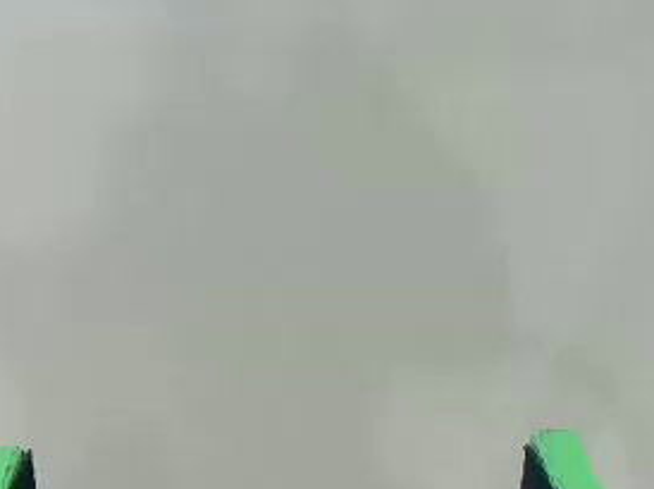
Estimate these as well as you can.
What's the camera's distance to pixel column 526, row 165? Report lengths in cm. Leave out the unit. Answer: 25.4
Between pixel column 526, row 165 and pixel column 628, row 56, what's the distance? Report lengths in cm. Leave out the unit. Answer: 5.0
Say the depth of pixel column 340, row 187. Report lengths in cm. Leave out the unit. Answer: 25.7
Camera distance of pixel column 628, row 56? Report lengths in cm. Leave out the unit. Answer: 25.6
